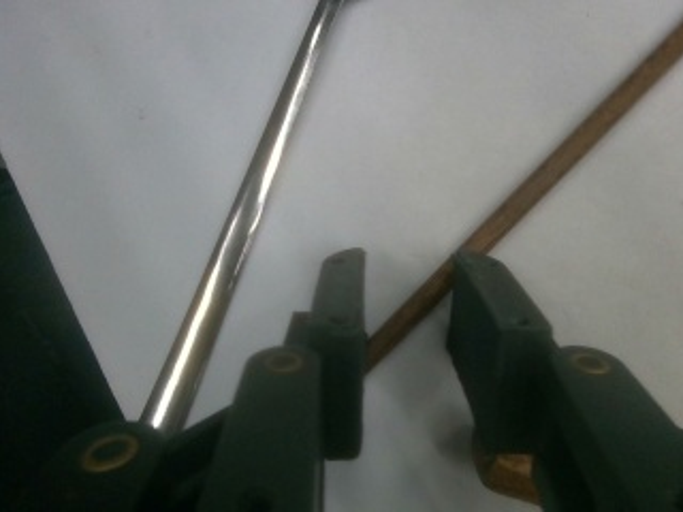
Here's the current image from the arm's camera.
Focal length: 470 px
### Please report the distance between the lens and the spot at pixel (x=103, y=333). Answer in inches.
4.4

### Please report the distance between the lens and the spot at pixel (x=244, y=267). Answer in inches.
4.4

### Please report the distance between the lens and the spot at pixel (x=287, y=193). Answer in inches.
4.5

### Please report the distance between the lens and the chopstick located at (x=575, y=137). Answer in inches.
4.5

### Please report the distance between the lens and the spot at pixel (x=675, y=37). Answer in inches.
4.6

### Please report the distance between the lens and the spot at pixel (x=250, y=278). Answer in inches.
4.4

